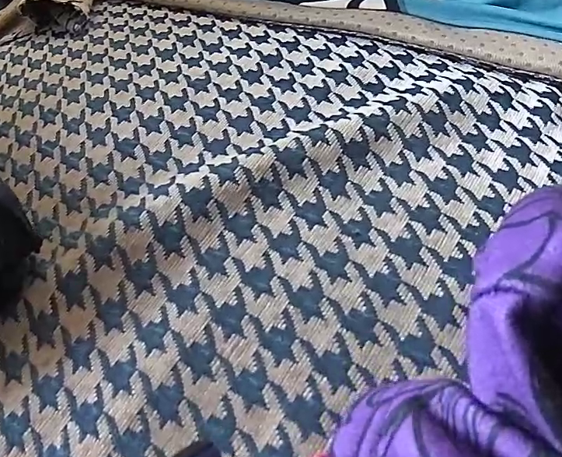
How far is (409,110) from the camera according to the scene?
12.07 inches

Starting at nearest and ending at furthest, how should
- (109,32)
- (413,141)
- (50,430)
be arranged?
(50,430) → (413,141) → (109,32)

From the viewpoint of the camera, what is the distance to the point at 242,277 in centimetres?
24.9

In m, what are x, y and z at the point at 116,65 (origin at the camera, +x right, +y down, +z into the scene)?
(-0.118, -0.114, 0.385)

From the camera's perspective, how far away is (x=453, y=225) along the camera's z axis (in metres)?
0.256

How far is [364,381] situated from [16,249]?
16.1cm

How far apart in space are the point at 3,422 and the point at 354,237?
17.1 centimetres

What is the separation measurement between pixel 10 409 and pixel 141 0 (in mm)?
368

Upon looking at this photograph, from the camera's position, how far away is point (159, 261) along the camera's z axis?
0.259m

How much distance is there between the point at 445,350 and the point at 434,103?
155 millimetres

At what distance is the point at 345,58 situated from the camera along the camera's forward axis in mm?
365

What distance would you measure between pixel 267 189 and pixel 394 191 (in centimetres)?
6.1

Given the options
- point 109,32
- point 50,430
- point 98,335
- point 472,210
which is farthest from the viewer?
point 109,32

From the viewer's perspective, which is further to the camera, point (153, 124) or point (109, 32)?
point (109, 32)

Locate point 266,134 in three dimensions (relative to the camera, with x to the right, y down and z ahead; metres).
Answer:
(-0.009, -0.051, 0.314)

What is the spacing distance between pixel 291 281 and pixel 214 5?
0.279m

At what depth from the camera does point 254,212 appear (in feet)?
0.898

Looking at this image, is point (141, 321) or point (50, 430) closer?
point (50, 430)

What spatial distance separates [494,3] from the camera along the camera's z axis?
364 millimetres

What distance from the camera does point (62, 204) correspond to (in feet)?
0.972

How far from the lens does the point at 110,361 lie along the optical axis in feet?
0.740

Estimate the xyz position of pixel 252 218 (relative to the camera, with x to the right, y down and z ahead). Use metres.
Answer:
(-0.014, -0.005, 0.272)
